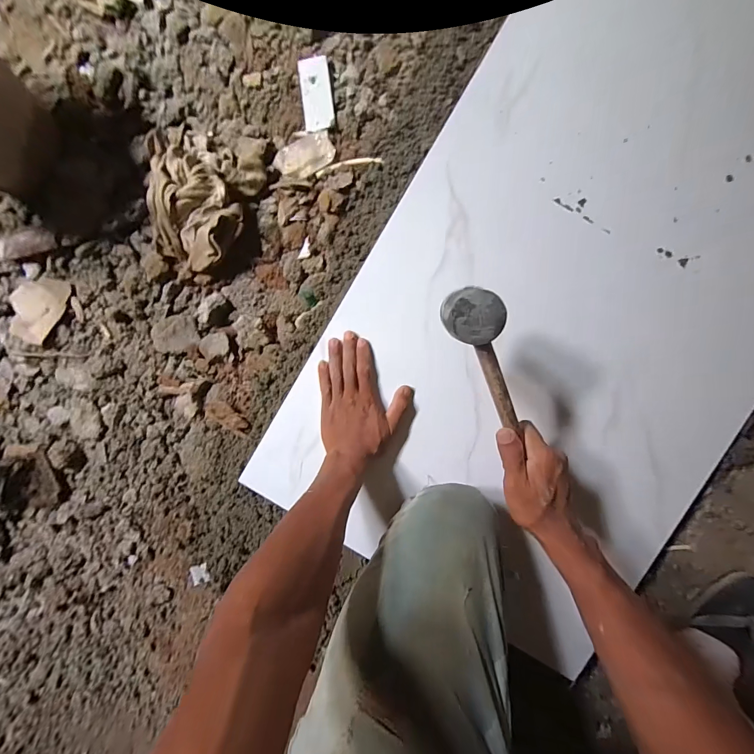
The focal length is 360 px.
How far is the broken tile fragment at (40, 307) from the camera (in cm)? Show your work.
Edge pixels: (40, 278), (40, 346)
True span ≈ 11.6 cm
Span in the image = 346 - 278 = 68 px
Distance from the camera = focal length · true span / span in the image = 360 · 11.6 / 68 = 61.4 cm
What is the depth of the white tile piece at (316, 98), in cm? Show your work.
Edge pixels: (312, 56), (321, 131)
True span ≈ 12.1 cm
Span in the image = √((321 - 312)² + (131 - 56)²) = 76 px
Distance from the camera = focal length · true span / span in the image = 360 · 12.1 / 76 = 57.3 cm
